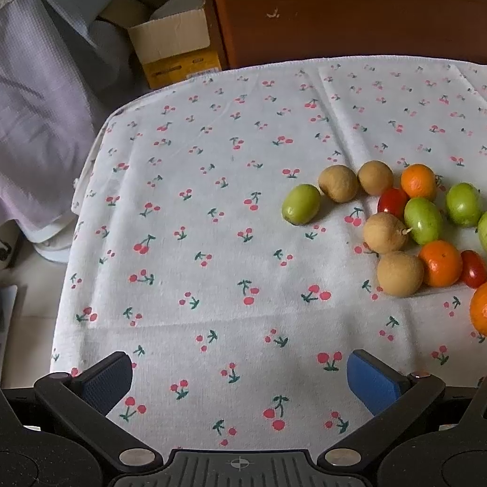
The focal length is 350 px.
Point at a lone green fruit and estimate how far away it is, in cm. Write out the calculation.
Location: (300, 203)
Edges: (292, 224), (312, 184)
Span in pixels = sqrt((312 - 292)^2 + (224 - 184)^2) = 45 px
Real span ≈ 3.2 cm
Depth = focal length * real span / span in pixels = 350 * 3.2 / 45 = 24.9 cm
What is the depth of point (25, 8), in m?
0.321
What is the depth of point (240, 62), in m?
0.393
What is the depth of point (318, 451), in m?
0.165
